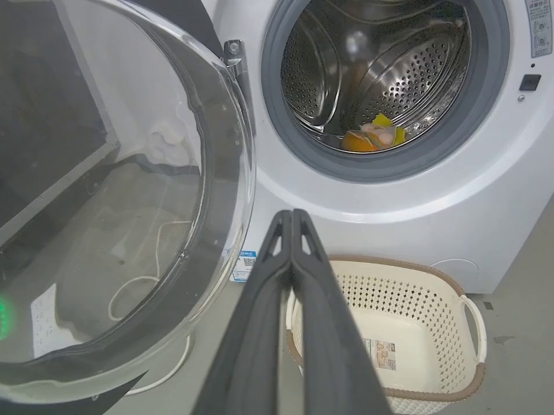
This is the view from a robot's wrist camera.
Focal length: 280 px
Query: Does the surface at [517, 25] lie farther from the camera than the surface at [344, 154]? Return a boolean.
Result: False
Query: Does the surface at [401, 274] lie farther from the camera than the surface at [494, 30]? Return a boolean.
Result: True
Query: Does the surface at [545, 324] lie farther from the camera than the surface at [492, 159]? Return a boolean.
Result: True
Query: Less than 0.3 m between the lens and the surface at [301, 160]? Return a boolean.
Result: False
